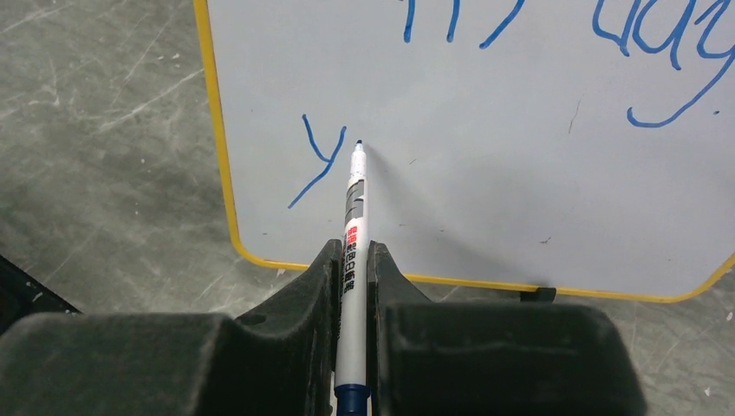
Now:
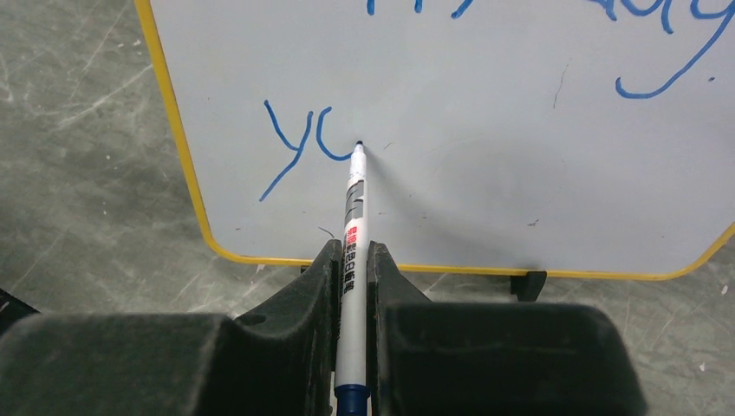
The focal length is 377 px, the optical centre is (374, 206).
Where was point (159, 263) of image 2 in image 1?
[185, 263]
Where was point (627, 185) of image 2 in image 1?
[636, 208]
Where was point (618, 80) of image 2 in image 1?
[630, 109]
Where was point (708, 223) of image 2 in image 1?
[713, 248]
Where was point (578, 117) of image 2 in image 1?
[591, 142]
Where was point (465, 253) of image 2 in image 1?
[478, 267]
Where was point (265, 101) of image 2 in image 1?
[303, 115]
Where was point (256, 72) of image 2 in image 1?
[298, 88]
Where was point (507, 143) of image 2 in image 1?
[524, 163]
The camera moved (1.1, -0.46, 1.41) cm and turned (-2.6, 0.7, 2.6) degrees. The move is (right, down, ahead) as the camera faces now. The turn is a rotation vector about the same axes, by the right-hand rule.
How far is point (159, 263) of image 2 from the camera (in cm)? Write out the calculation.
Same point in image 1: (185, 263)
Lens distortion: small
Without the rotation = (185, 263) rotated by (2.6, -0.7, -2.6) degrees = (183, 255)
Shift in x = 183 − 159 = 24 px
Pixels from centre = 183 − 374 = -191 px
Depth = (focal length × move right − pixels from centre × move ahead) ÷ shift = (377 × 1.1 − (-191) × 1.41) ÷ 24 = (414.7 − (-269.31)) ÷ 24 = 684.01 ÷ 24 = 28.5 cm
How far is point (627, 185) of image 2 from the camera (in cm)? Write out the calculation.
Same point in image 1: (636, 208)
Lens distortion: small
Without the rotation = (636, 208) rotated by (2.6, -0.7, -2.6) degrees = (629, 179)
Shift in y = 179 − 185 = -6 px, too small to triangulate
Depth by eye ≈ 22.1 cm
